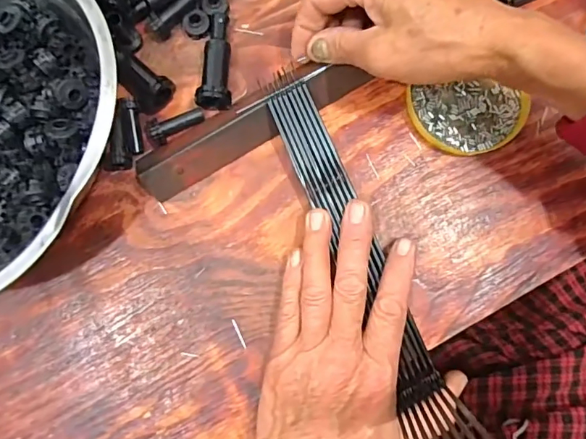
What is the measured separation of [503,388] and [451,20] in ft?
1.262

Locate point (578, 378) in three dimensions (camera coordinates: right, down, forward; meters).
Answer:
(0.288, 0.159, 0.483)

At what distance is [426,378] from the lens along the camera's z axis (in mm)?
312

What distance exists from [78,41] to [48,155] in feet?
0.262

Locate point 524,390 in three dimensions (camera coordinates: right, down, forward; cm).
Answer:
(23.1, 16.9, 47.9)

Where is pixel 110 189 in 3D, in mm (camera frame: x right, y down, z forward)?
(-124, -21, 324)

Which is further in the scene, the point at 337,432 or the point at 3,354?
the point at 3,354

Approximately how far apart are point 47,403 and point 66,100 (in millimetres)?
195

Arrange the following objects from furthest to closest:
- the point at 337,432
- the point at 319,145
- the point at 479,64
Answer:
1. the point at 319,145
2. the point at 337,432
3. the point at 479,64

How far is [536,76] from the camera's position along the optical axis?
0.760 feet

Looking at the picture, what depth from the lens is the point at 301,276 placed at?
0.303 m

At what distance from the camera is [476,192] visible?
1.074 feet

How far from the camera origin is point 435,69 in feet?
0.821

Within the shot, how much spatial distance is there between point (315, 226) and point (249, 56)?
0.439 feet

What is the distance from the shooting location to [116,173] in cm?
32.4

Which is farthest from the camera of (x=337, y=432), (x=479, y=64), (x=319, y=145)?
(x=319, y=145)

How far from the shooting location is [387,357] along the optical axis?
290mm

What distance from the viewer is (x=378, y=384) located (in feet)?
0.936

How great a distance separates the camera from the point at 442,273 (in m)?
0.323

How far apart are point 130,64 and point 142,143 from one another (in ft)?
0.179

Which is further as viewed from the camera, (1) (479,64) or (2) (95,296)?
(2) (95,296)

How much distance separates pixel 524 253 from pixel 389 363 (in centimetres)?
12.4

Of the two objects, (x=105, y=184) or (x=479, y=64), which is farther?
(x=105, y=184)
